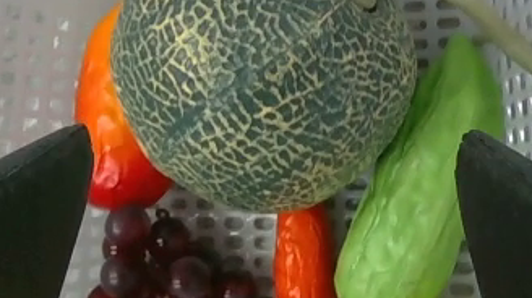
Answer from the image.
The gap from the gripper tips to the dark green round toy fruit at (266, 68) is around 2.3 inches.
